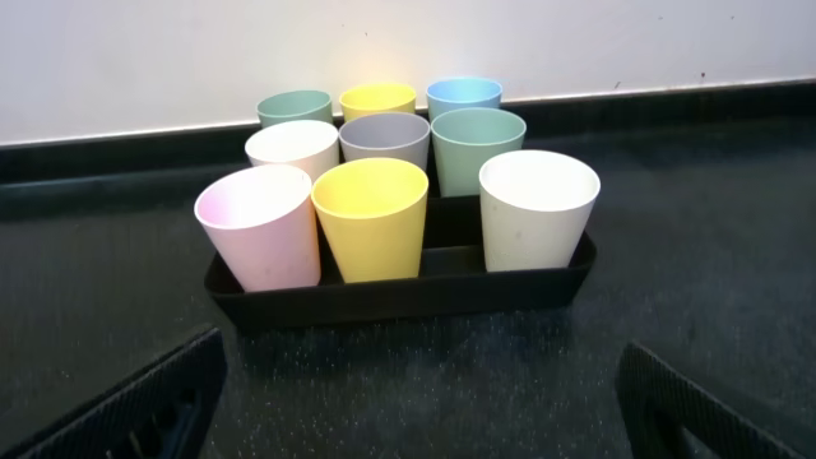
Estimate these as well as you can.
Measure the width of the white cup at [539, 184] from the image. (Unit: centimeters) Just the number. 6.5
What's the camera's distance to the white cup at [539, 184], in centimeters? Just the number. 28.7
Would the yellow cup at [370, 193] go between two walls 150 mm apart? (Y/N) Y.
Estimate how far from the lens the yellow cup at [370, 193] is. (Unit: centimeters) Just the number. 30.3
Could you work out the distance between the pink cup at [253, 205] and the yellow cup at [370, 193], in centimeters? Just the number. 8.5
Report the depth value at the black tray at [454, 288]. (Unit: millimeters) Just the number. 269
